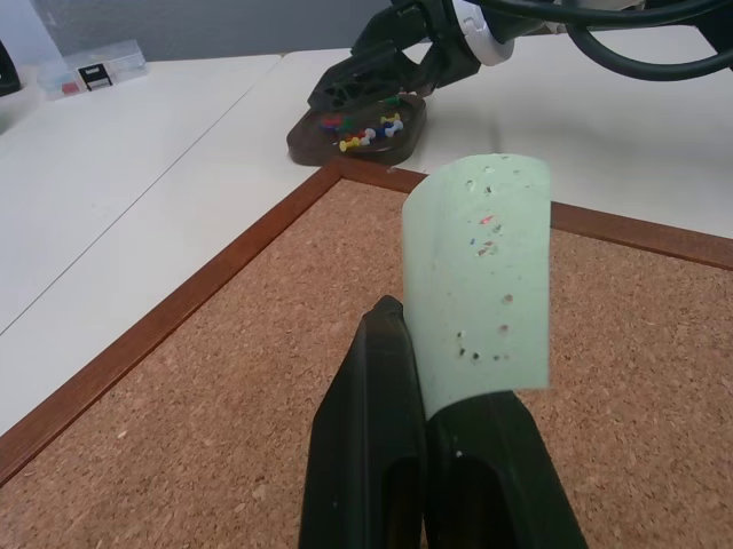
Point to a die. I'd need a view that shows the die, and this one doesn't.
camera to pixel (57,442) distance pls 161mm.
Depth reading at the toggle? I don't see the toggle anywhere in the frame.
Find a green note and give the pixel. (488,275)
